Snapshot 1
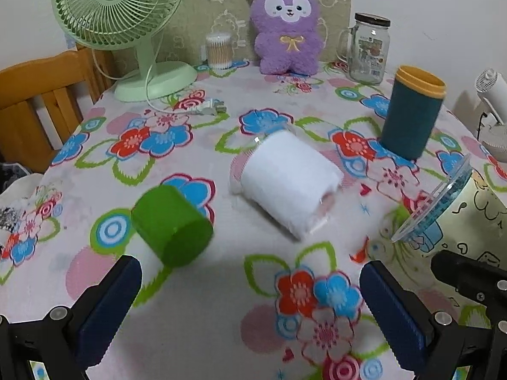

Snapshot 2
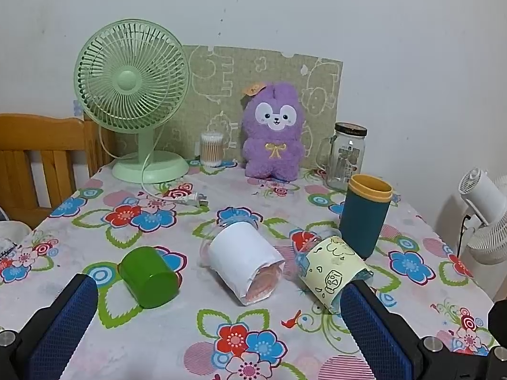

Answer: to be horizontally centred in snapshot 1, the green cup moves right.
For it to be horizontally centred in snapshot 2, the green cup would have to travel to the left.
